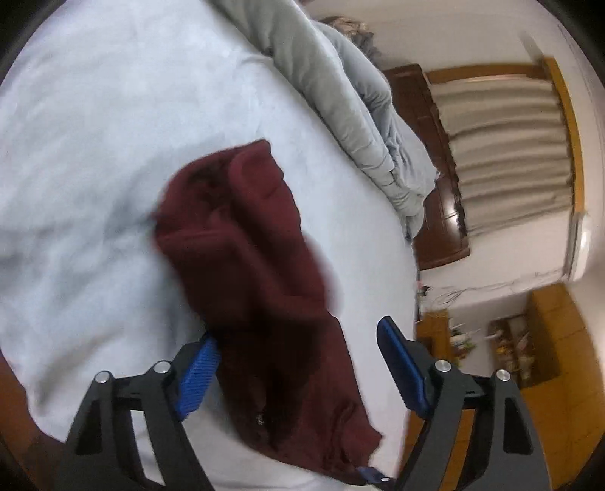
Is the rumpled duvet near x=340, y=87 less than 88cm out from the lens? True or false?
true
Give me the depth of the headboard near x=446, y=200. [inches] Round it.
68in
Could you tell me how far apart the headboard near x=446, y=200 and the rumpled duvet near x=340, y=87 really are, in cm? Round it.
173cm
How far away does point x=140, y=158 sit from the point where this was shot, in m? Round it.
0.13m
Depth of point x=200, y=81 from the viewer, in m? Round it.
0.19m
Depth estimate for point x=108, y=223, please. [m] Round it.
0.11m
